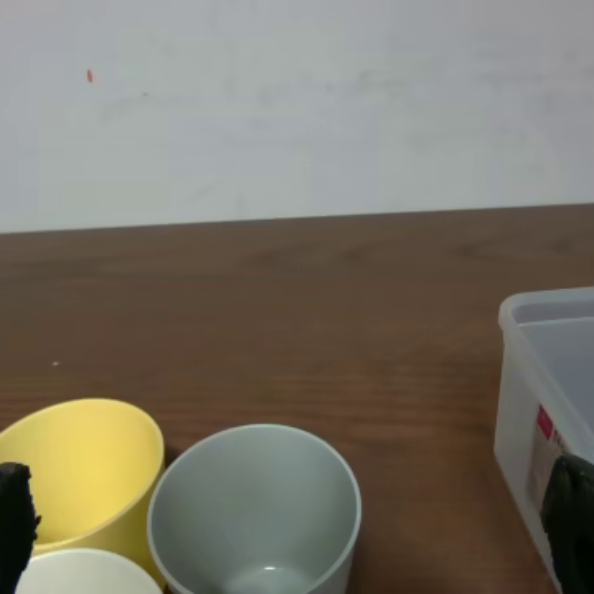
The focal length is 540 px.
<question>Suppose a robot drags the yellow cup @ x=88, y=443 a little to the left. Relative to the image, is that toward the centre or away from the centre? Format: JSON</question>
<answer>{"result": "away from the centre"}</answer>
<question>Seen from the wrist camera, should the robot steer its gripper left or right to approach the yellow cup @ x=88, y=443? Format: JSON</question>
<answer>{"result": "left"}</answer>
